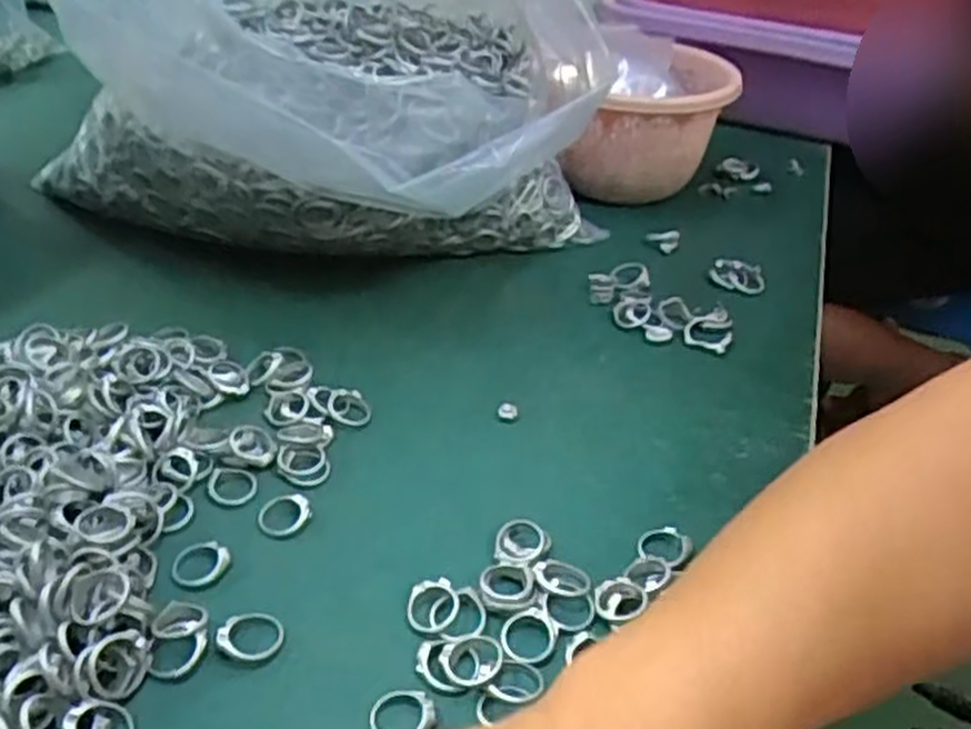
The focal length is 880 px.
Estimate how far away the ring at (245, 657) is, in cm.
31.7
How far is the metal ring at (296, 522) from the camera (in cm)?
36.8
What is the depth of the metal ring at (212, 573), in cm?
34.3
